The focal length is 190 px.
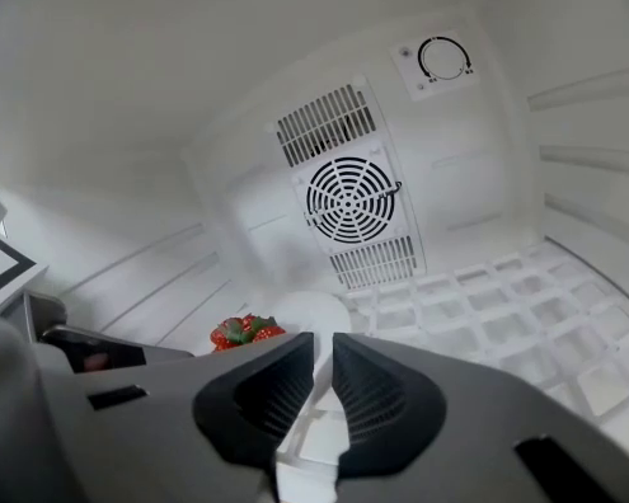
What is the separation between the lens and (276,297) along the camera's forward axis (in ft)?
0.828

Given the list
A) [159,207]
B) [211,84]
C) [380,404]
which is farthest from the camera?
[159,207]

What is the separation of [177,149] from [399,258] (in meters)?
0.272

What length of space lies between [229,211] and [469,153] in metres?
0.250

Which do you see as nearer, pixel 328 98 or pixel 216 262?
pixel 328 98

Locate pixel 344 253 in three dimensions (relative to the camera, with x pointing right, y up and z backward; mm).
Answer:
(31, -2, -196)

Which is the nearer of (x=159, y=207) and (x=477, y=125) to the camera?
(x=477, y=125)

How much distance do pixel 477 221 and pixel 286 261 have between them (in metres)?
0.201

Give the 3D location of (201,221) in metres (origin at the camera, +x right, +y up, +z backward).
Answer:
(-0.136, 0.035, -0.212)

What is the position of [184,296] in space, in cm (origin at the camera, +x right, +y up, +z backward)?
(-13.4, -4.8, -17.9)

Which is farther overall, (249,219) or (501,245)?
(249,219)

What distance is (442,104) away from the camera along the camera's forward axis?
11.0 centimetres

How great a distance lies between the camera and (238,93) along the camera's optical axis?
137mm

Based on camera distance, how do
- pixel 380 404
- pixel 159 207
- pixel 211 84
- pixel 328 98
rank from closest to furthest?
pixel 380 404 → pixel 211 84 → pixel 328 98 → pixel 159 207

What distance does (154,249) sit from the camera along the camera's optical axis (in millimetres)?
159

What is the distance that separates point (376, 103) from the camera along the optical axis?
126 millimetres

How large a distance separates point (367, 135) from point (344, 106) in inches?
1.26

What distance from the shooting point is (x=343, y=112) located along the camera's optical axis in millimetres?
137

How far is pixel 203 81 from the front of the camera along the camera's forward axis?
0.324ft

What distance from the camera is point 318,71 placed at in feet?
0.412

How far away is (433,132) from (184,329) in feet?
0.950

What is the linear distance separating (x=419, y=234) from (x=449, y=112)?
0.109m

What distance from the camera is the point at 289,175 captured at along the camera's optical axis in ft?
0.579
